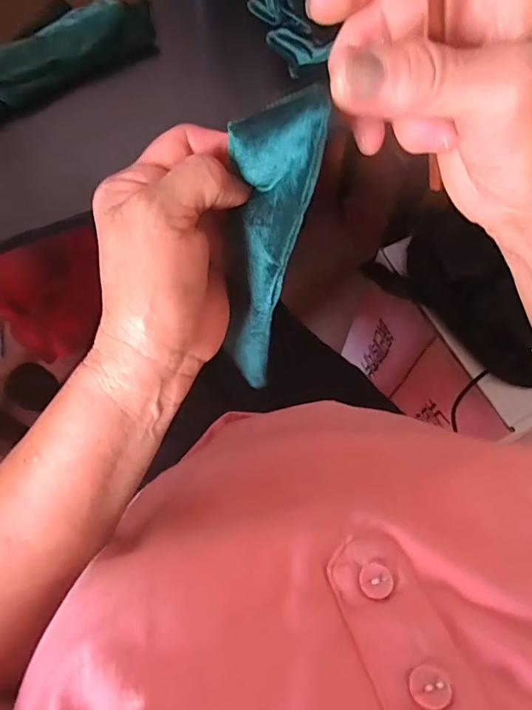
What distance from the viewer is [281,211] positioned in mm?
222

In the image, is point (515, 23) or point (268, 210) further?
point (268, 210)

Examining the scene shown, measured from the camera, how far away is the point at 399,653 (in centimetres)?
15.7

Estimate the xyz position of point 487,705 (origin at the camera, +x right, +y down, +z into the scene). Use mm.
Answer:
(67, 105, 142)

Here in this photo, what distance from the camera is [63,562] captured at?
0.236 meters

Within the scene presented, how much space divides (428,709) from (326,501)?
88mm

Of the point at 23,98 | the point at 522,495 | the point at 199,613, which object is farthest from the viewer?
the point at 23,98

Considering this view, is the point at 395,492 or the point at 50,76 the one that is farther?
the point at 50,76

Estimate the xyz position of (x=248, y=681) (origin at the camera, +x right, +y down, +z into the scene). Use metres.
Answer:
(-0.006, 0.105, 0.153)

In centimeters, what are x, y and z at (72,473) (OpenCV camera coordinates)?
(-9.0, 5.5, 22.0)

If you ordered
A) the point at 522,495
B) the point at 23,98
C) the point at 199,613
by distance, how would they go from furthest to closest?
the point at 23,98, the point at 522,495, the point at 199,613

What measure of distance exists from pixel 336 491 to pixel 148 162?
0.591 feet

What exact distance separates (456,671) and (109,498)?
17.0cm

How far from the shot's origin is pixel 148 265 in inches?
7.96

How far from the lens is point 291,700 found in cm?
14.8

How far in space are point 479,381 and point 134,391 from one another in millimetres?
554

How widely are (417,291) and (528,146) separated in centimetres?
51.0

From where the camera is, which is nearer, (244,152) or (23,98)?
(244,152)

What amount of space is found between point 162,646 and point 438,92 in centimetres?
21.4

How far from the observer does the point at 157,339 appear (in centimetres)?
20.9

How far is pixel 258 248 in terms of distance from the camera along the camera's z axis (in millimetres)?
239

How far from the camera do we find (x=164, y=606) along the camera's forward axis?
181 mm

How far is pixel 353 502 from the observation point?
0.213 m
